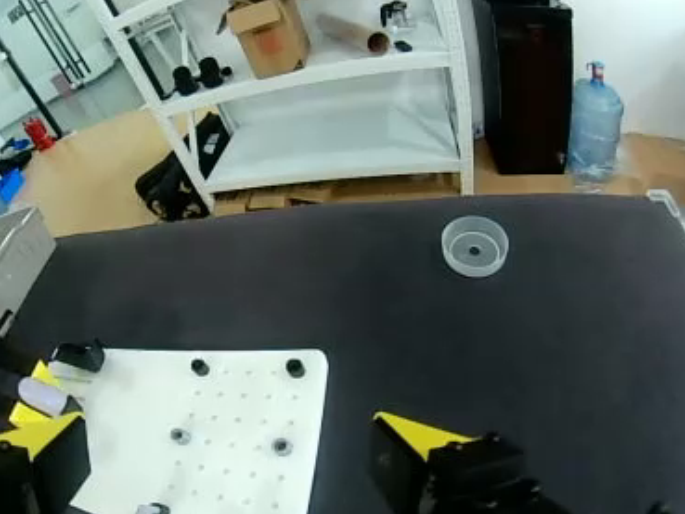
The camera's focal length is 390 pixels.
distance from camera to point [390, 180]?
About 166 centimetres
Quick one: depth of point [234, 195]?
About 174 centimetres
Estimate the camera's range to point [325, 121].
About 181 centimetres
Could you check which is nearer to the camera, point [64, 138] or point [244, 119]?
Point [244, 119]
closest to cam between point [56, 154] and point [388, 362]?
Point [388, 362]
